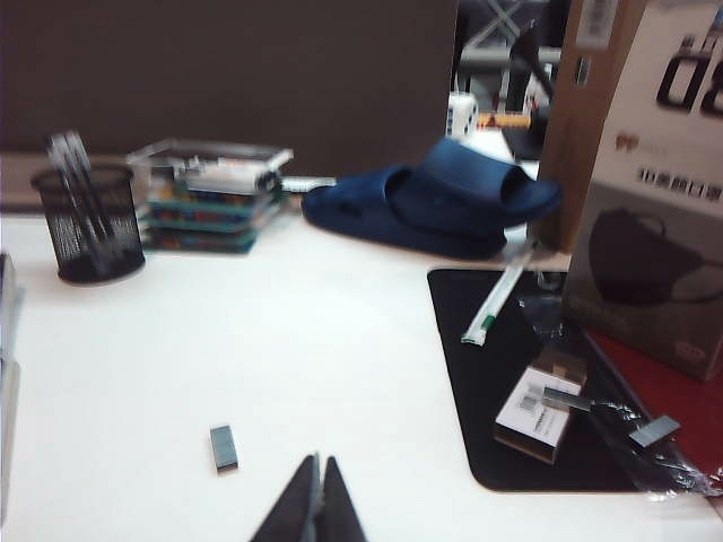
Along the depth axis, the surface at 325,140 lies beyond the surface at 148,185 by 12.9 cm.
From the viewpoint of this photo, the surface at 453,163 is 57.1 cm away.
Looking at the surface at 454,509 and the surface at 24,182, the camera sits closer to the surface at 454,509.
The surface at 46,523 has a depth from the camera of 27.4 cm.
